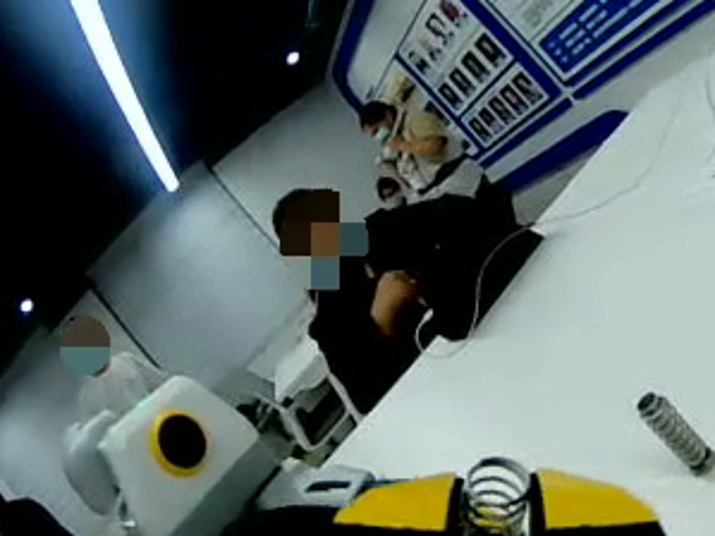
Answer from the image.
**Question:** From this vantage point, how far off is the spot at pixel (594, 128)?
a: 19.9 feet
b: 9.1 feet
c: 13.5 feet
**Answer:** b

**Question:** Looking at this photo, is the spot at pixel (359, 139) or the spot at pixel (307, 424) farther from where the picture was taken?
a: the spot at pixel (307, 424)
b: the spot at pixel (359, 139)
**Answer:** b

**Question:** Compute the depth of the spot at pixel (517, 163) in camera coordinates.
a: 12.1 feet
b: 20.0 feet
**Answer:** a

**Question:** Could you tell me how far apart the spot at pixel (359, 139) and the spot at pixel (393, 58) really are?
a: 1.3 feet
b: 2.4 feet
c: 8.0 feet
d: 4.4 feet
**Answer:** d

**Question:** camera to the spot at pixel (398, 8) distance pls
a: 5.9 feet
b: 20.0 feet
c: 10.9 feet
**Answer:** c

